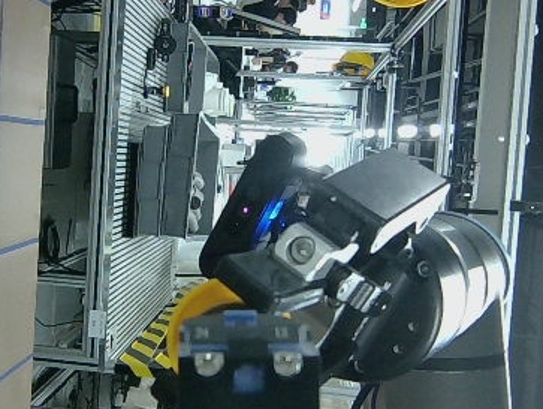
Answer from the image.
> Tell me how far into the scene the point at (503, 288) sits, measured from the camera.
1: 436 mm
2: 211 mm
1: 436 mm
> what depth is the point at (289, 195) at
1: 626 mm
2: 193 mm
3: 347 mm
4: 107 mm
3: 347 mm
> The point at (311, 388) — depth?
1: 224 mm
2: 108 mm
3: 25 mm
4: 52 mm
1: 224 mm
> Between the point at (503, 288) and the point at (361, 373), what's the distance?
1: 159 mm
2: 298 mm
1: 159 mm
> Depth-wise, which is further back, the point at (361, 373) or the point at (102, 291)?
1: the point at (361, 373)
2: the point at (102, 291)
2: the point at (102, 291)
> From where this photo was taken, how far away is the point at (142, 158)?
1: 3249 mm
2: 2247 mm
2: 2247 mm
